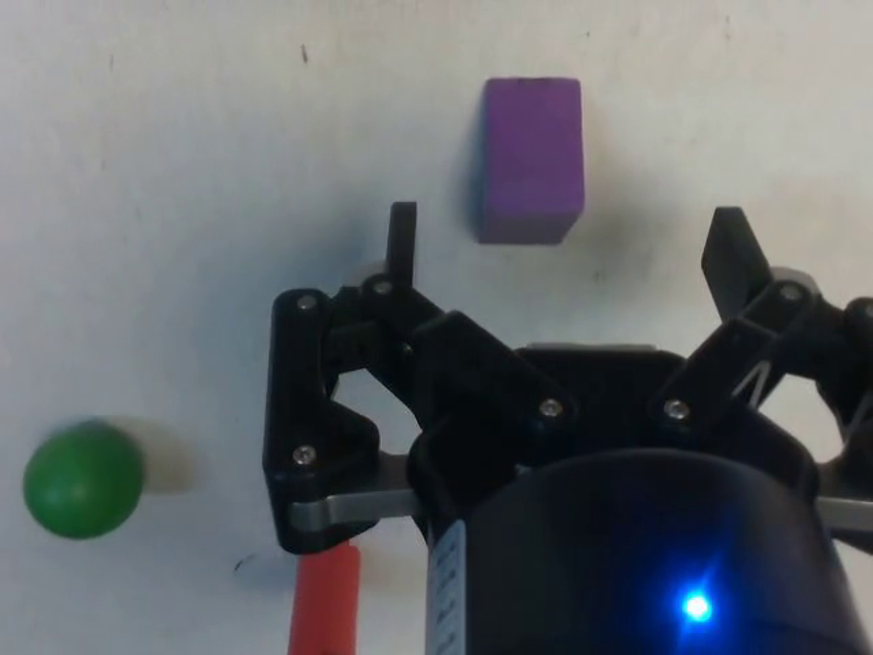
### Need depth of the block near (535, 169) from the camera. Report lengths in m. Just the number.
0.240

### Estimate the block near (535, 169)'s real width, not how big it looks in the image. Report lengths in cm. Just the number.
2.8

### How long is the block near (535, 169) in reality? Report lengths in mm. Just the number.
53

